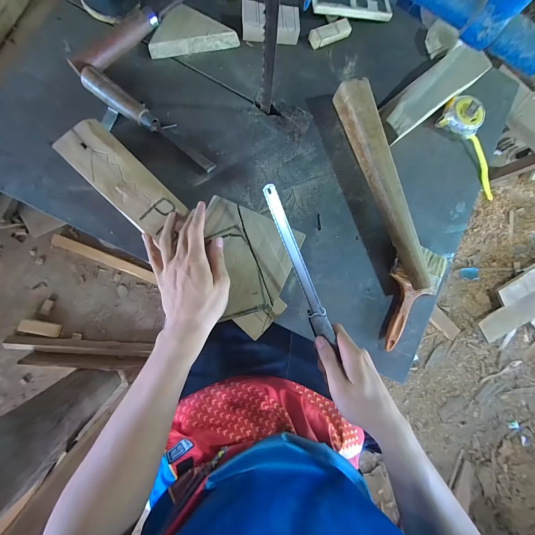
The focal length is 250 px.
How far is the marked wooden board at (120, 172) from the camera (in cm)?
36.0
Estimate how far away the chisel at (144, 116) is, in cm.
38.7
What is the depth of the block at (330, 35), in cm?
44.7
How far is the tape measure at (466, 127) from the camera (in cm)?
46.0
